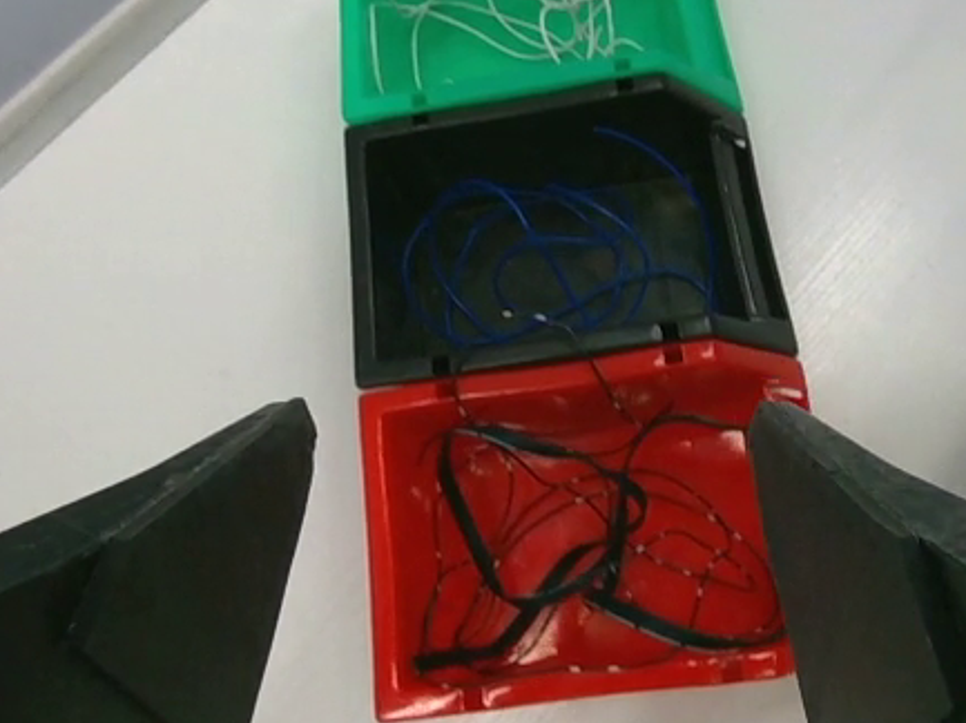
To line up with the adjoining black bin at (630,172), the gripper must shift right.
The gripper's remaining advance to be level with the adjoining black bin at (630,172) is 9.6 inches.
